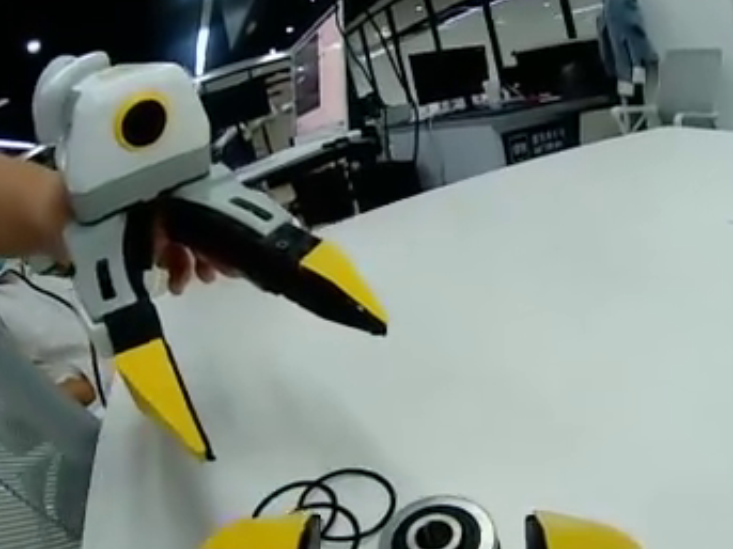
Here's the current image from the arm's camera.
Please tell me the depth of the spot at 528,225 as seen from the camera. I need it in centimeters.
Approx. 45.3 cm.
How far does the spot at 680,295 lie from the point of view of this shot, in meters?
Approx. 0.251 m.
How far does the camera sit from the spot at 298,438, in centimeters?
Approx. 23.5 cm.
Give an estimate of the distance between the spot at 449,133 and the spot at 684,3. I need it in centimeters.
Approx. 141.9 cm.
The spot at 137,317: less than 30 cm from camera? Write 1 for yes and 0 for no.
1
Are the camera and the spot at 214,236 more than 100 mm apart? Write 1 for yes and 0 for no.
1
